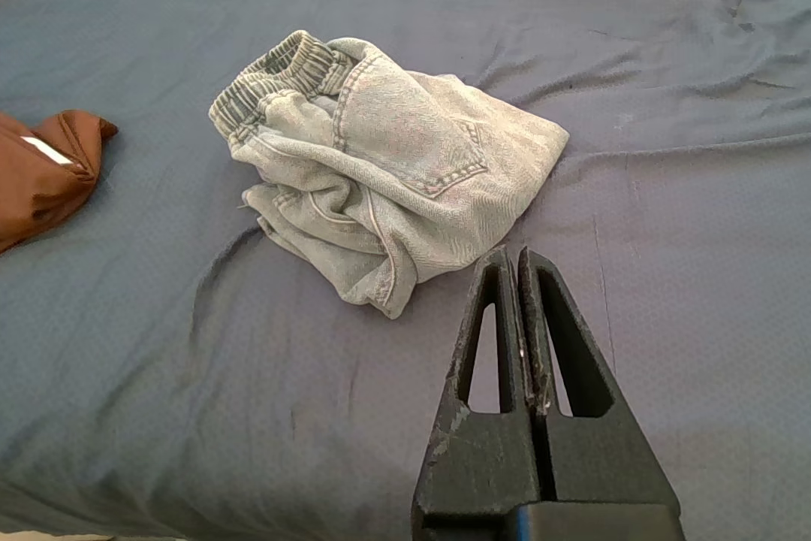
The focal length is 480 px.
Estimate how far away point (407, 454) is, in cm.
35.0
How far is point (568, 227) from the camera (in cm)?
47.3
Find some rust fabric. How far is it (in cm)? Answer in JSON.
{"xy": [40, 188], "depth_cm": 44.8}
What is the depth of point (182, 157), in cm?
52.9
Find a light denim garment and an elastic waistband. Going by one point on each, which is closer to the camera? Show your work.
Light denim garment: at (404, 162), depth ≈ 41.7 cm
Elastic waistband: at (308, 68), depth ≈ 49.3 cm
Comparison: 41.7 < 49.3
Closer to the camera: light denim garment
